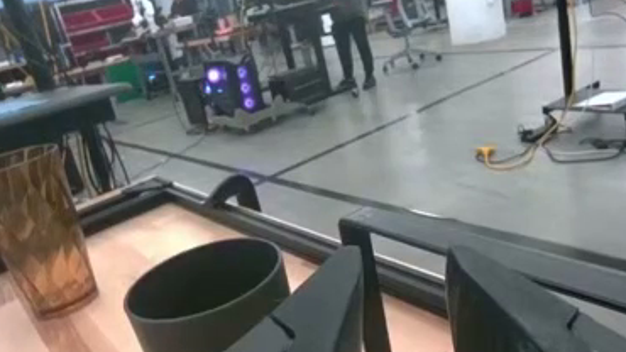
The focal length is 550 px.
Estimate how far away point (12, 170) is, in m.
0.488
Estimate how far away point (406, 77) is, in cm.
553.4
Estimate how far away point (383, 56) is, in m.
5.643
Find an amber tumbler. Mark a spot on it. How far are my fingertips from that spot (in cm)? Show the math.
Where the fingertips would meet: at (403, 263), depth: about 10.9 cm
Amber tumbler: at (12, 185), depth: about 49.1 cm
Ahead = object depth - fingertip depth = 49.1 - 10.9 = 38.2 cm
Right of the fingertips: about -31.5 cm
Down from the fingertips: about -0.5 cm
Straight-line distance = sqrt(ahead^2 + right^2 + down^2) = sqrt(38.2^2 + (-31.5)^2 + (-0.5)^2) = 49.5 cm
